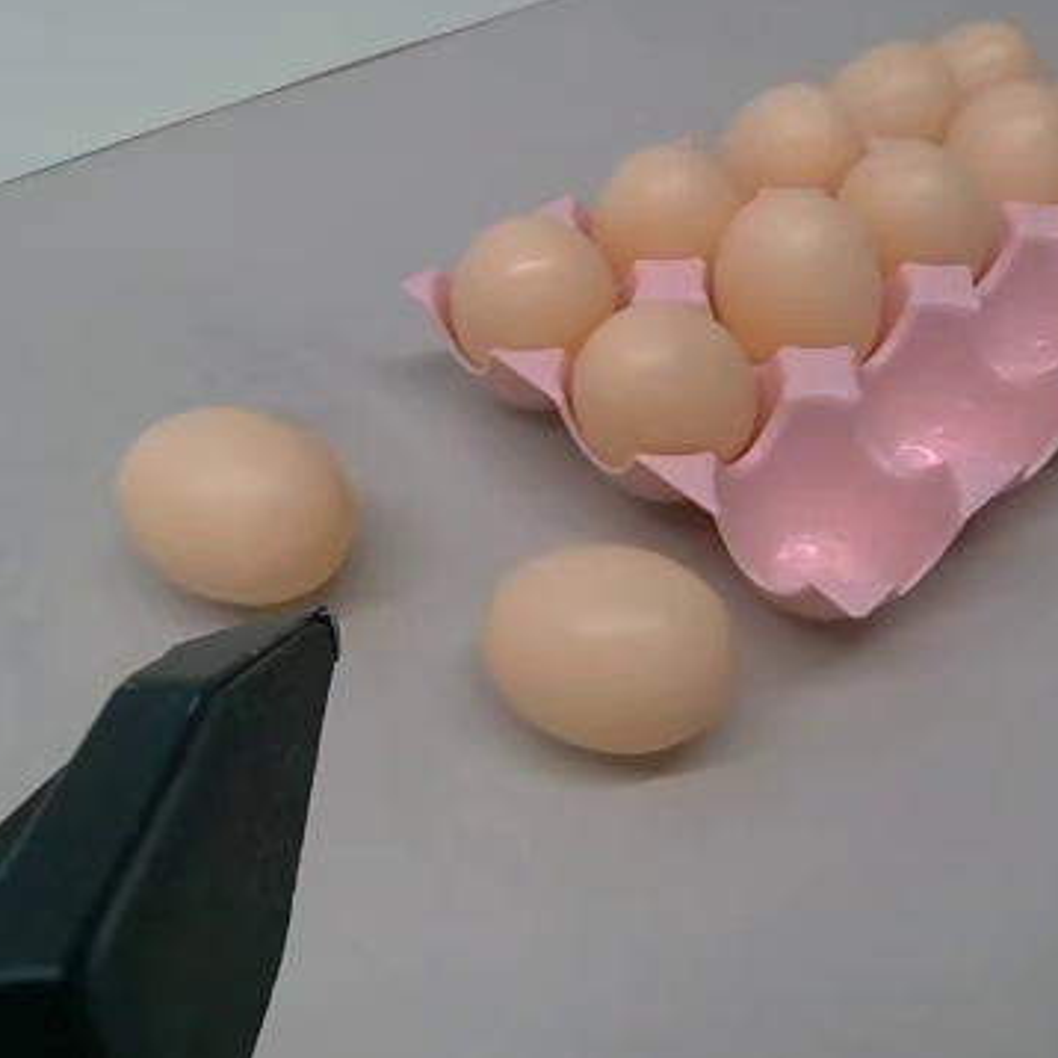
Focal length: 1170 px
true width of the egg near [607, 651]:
1.7 inches
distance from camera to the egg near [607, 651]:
7.7 inches
